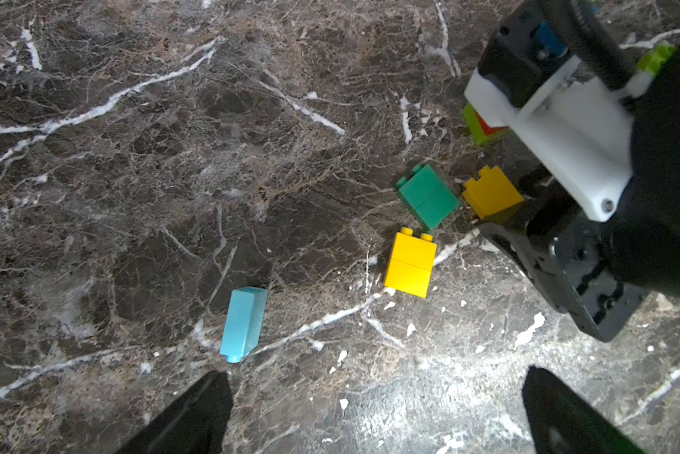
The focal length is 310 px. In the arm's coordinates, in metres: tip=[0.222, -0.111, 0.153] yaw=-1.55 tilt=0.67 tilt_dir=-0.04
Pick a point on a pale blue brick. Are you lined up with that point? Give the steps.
Pale blue brick: pixel (244, 323)
Spot straight below the gripper: (363, 317)
Offset right in the image ≈ -0.078 m
Offset up in the image ≈ 0.001 m
Image right, in the arm's axes = (cos(yaw), sin(yaw)) = (cos(-1.55), sin(-1.55)) = (0.021, -1.000)
Image up, in the arm's axes = (-sin(yaw), cos(yaw)) = (1.000, 0.021)
Move = offset right × image right + offset up × image up = -0.078 × (0.021, -1.000) + 0.001 × (1.000, 0.021) = (-0.001, 0.078) m
Goal = tip + move = (0.222, -0.111) + (-0.001, 0.078) = (0.221, -0.033) m
Length of the move = √((-0.001)² + 0.078²) = 0.078 m
Lined up (within 0.02 m)? 0.078 ≥ 0.02, so no
